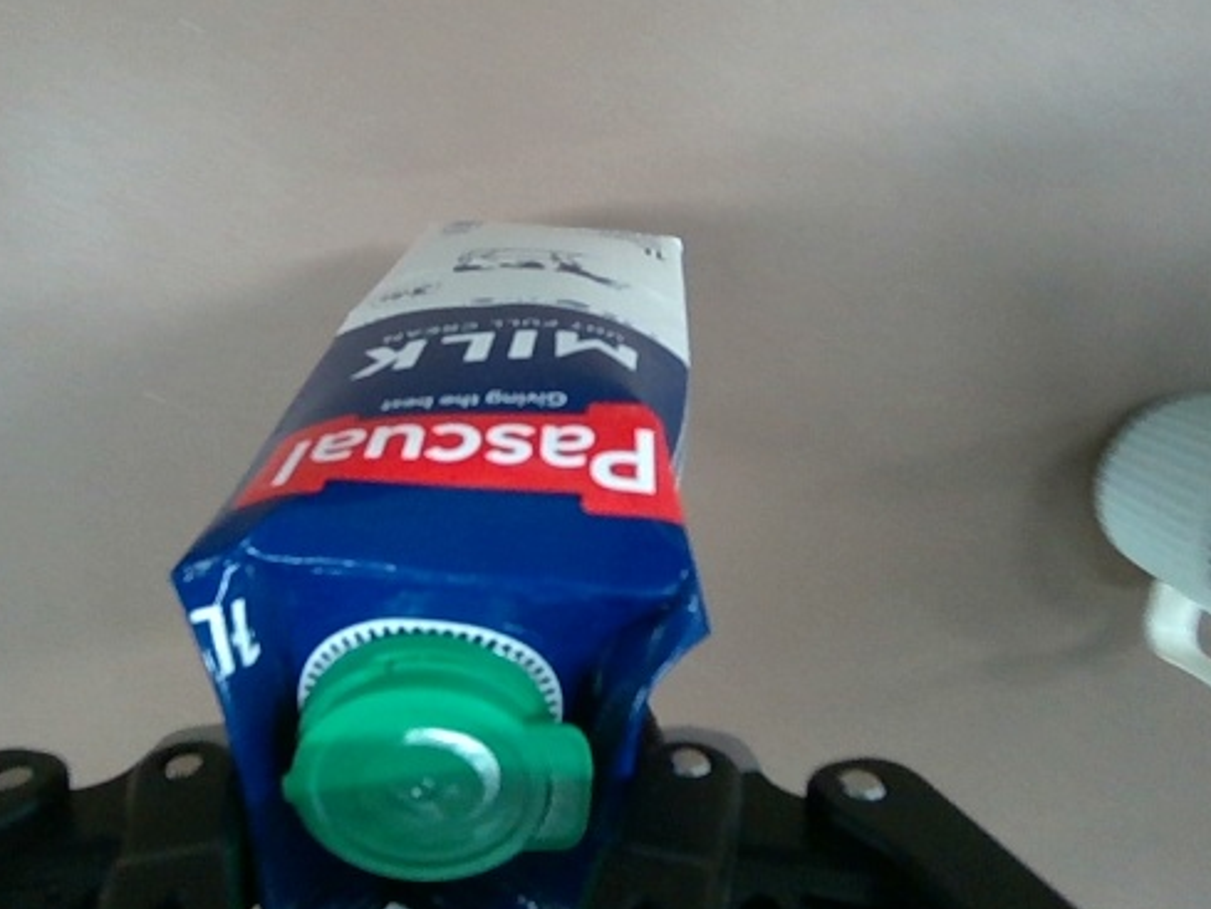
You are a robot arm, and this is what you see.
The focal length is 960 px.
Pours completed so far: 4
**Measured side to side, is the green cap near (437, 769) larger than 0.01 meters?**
Yep

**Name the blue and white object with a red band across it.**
A milk carton

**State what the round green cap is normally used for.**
It is used to close a container and keep its contents from spilling.

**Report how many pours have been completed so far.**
4 pours

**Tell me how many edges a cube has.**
A cube has 12 edges.

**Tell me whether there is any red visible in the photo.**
Yes, there is a red band with white lettering.

